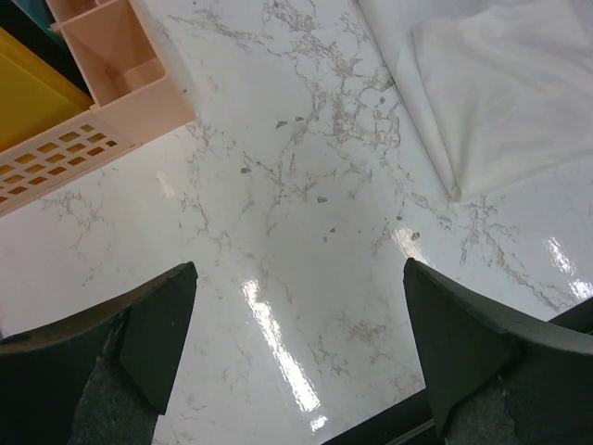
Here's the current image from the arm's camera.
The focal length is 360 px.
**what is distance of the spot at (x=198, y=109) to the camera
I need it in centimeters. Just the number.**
38.7

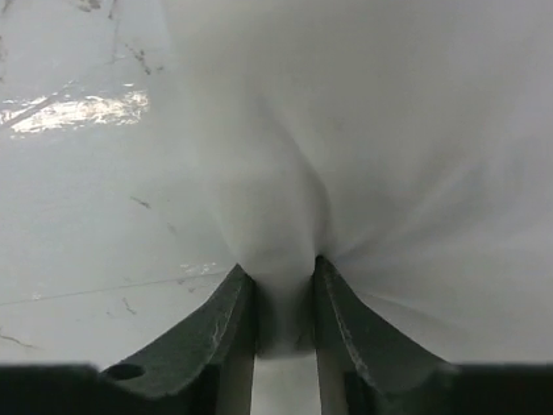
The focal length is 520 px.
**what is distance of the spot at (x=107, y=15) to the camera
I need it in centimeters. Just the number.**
12.0

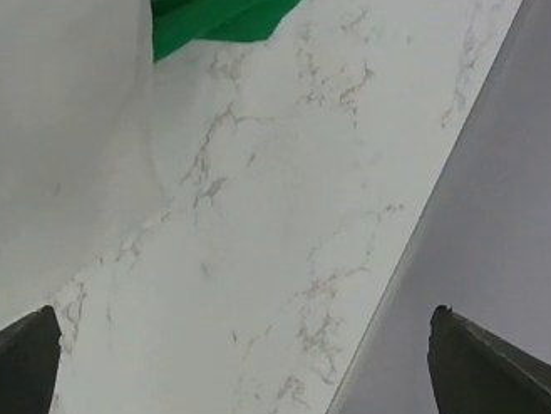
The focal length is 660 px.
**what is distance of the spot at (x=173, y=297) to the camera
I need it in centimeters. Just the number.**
30.1

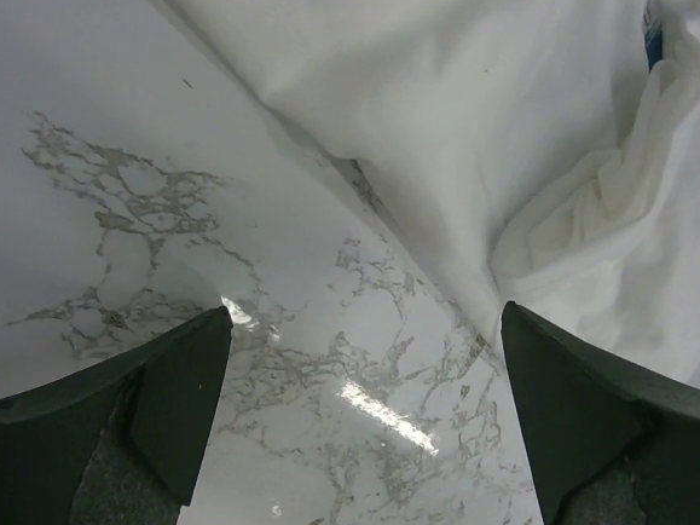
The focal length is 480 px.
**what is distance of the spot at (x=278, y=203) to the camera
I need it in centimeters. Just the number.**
15.3

